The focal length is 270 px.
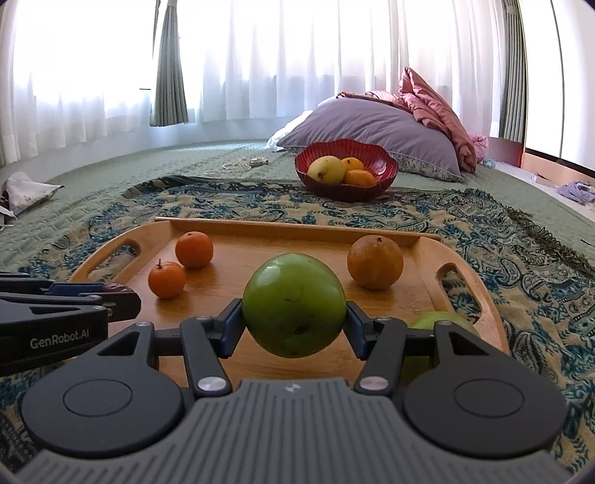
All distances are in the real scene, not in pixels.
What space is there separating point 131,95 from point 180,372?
1697 mm

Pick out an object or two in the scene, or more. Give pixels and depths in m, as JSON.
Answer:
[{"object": "big green apple", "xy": [293, 304], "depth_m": 0.113}, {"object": "red bowl", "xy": [372, 159], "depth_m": 0.590}]

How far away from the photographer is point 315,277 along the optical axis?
0.120 meters

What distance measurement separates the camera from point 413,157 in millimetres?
795

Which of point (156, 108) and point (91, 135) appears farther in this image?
point (156, 108)

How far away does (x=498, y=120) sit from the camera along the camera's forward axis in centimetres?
126.4

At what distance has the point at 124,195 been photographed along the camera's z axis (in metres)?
0.515

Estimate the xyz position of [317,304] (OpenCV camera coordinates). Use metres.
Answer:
(0.010, 0.028, 0.114)

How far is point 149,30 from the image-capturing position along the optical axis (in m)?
1.329

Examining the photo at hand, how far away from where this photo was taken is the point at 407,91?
1012mm

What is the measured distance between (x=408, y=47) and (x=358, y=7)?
0.381m

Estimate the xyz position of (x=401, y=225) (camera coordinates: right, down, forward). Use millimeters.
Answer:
(161, -17, 397)

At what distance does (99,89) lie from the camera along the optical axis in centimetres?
100.5

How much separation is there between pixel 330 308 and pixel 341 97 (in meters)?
1.112

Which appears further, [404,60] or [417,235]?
[404,60]

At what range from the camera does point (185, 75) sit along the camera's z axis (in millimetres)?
1479

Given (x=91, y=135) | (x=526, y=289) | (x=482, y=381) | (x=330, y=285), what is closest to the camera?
(x=482, y=381)

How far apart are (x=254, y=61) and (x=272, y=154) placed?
2.744ft
